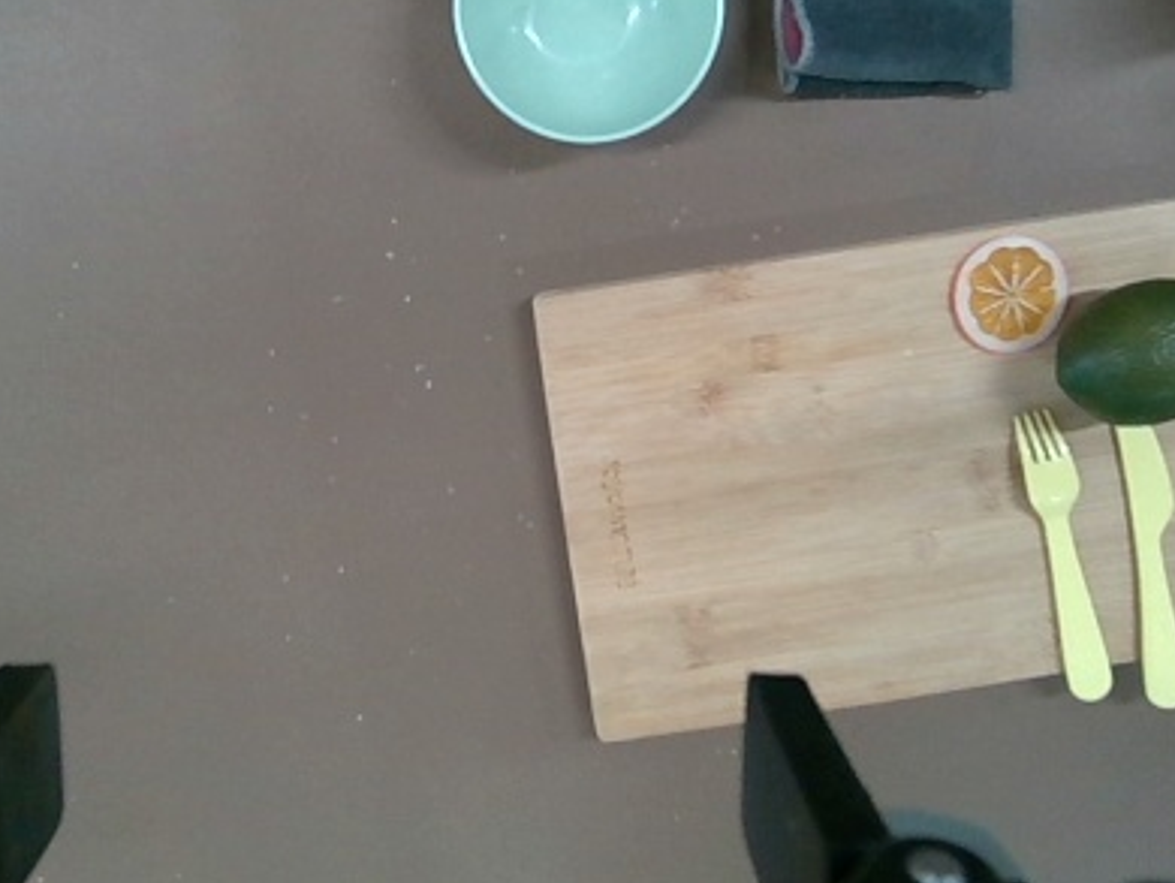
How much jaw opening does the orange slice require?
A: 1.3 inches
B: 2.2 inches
B
